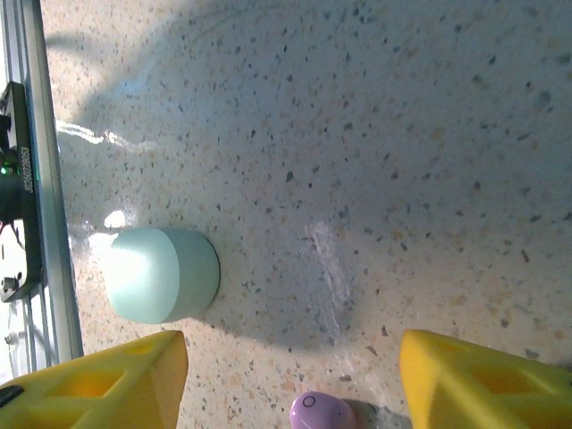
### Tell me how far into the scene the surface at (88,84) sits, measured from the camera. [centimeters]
The surface at (88,84) sits about 24.8 cm away.

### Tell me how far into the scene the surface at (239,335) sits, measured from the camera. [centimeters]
The surface at (239,335) sits about 14.4 cm away.

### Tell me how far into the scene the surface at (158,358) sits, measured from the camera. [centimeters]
The surface at (158,358) sits about 7.6 cm away.

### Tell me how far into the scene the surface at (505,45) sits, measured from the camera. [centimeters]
The surface at (505,45) sits about 9.3 cm away.

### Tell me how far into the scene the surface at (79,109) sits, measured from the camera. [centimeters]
The surface at (79,109) sits about 25.3 cm away.

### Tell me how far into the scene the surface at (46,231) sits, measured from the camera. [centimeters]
The surface at (46,231) sits about 27.7 cm away.

